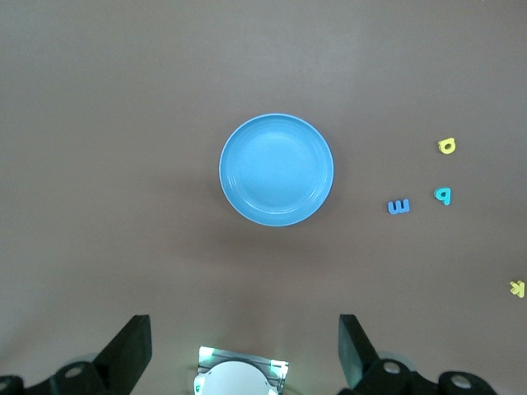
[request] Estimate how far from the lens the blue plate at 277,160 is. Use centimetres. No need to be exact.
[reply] 57 centimetres or so.
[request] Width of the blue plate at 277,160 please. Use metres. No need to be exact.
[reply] Looks like 0.20 metres.
